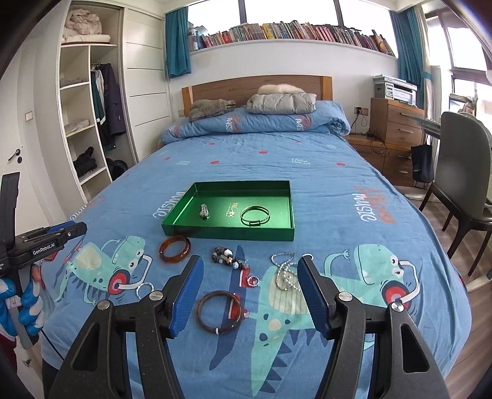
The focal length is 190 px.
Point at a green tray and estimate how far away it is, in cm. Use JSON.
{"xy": [226, 198], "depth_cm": 54.3}
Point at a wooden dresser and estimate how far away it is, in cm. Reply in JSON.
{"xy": [395, 130], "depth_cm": 125.3}
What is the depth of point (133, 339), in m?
0.216
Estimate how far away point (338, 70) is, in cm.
137.1
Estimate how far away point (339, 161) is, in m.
0.782
